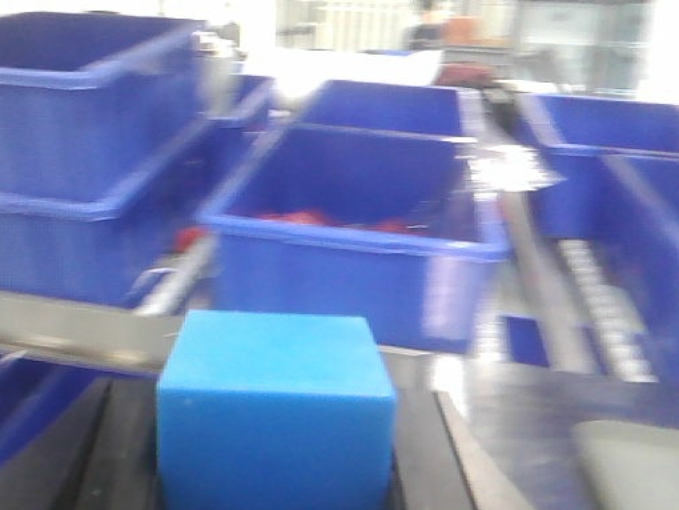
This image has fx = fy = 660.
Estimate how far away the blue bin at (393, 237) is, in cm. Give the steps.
Real size ≈ 34.4 cm
Opposite edges: (201, 210), (506, 254)
Size in pixels = √((506 - 201)² + (254 - 210)²) = 308 px
Distance = focal length · real size / size in pixels = 660 · 34.4 / 308 = 73.7 cm
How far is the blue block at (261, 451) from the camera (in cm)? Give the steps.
Real size ≈ 3.4 cm
Opposite edges: (158, 447), (390, 457)
Size in pixels = √((390 - 158)² + (457 - 447)²) = 232 px
Distance = focal length · real size / size in pixels = 660 · 3.4 / 232 = 9.7 cm
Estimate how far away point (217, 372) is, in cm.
9.6
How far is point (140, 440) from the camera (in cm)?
10.0
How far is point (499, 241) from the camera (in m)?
0.723
